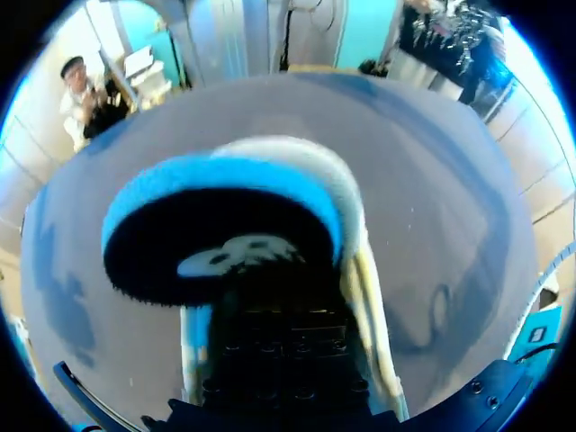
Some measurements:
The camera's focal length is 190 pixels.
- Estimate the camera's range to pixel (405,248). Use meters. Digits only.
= 0.151
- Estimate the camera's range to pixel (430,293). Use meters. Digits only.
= 0.136
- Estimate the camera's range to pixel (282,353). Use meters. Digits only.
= 0.062
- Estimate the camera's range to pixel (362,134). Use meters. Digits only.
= 0.199
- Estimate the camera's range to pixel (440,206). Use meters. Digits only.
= 0.170
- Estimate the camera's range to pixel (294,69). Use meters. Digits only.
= 1.572
